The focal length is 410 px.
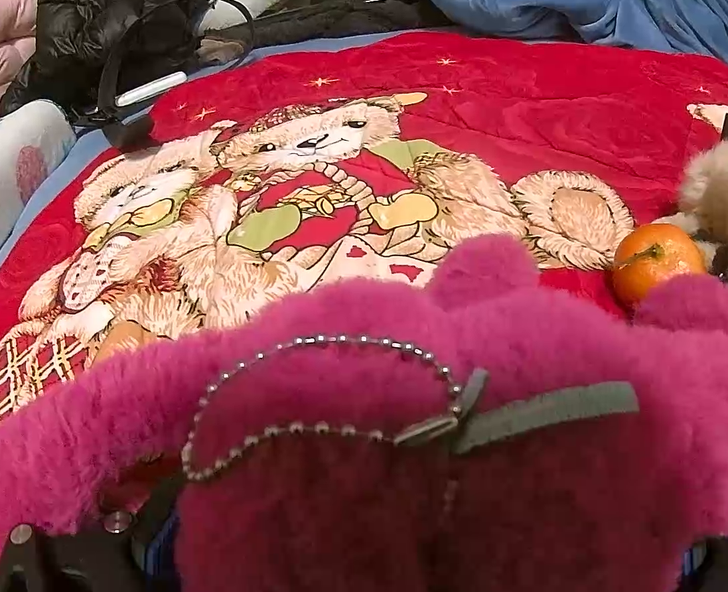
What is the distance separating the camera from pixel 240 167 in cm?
24.0

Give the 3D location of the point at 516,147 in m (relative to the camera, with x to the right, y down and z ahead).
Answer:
(0.092, -0.093, 0.226)

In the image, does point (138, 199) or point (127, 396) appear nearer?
point (127, 396)

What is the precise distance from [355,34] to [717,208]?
70.2 centimetres

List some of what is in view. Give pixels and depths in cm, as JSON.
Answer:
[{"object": "red bear quilt", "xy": [484, 81], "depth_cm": 32.9}, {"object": "magenta plush toy", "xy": [417, 461], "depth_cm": 5.0}]

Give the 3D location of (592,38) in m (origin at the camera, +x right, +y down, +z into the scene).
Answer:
(0.369, -0.451, 0.510)

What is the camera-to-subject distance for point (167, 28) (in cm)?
53.4

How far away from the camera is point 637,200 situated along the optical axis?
17.8cm

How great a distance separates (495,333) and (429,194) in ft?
0.481

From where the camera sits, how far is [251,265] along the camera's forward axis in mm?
164

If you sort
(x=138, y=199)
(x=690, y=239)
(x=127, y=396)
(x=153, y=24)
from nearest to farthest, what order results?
1. (x=127, y=396)
2. (x=690, y=239)
3. (x=138, y=199)
4. (x=153, y=24)

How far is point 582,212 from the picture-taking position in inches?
6.73

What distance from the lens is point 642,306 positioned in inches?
4.02

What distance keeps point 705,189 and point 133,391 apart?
215 mm

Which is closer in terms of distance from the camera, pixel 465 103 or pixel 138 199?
pixel 138 199

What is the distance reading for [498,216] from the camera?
0.175 meters

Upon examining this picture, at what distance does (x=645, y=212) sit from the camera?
0.557 feet

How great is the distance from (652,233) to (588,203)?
0.058 metres
